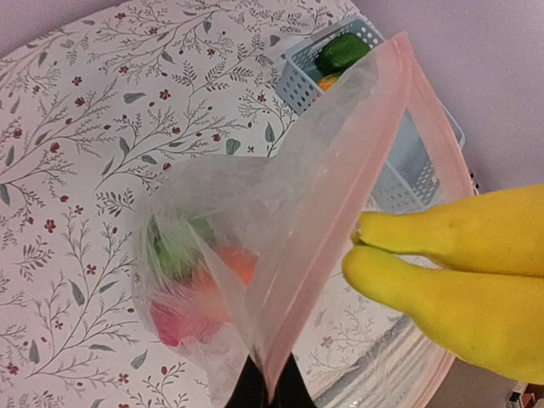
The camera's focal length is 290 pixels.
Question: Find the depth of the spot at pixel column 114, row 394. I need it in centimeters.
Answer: Roughly 26.9cm.

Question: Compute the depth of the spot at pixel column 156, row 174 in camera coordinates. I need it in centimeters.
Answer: Depth: 34.8cm.

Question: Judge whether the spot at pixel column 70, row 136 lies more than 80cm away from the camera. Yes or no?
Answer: No.

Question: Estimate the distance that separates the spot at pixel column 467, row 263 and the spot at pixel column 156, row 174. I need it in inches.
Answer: Just about 13.7in.

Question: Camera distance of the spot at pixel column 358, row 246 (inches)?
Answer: Around 3.5in.

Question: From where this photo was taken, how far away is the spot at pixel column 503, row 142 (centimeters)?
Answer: Approximately 48.9cm.

